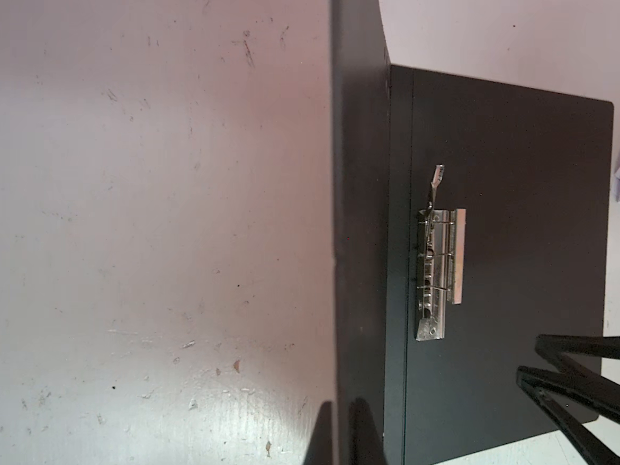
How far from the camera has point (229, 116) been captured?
23.7cm

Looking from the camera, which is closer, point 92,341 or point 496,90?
point 92,341

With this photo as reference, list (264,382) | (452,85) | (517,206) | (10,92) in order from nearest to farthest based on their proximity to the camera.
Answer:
(10,92) → (264,382) → (452,85) → (517,206)

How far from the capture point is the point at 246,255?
246mm

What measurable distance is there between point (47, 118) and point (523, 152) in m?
0.35

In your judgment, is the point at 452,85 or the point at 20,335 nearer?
the point at 20,335

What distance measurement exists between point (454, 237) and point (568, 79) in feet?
0.62

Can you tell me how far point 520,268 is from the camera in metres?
0.31

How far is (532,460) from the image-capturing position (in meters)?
0.34

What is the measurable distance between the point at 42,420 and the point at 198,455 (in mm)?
93

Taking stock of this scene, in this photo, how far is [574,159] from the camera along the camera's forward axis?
0.32 m

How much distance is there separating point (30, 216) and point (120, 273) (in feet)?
0.18

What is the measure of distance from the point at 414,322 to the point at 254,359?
12.9 centimetres

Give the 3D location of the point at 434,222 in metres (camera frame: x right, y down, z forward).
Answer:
(0.100, -0.008, 0.279)

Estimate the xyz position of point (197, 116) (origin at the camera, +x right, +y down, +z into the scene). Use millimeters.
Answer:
(-71, -70, 232)

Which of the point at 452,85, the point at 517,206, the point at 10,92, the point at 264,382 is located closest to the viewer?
the point at 10,92

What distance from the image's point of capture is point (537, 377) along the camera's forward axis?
0.682 ft

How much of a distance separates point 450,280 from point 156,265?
221 mm

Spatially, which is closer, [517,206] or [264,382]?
[264,382]

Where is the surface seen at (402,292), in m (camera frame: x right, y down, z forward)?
(0.075, 0.044, 0.281)

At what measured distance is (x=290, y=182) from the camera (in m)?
0.25

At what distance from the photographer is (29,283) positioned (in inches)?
8.45

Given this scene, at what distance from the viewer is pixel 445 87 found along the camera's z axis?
0.28m
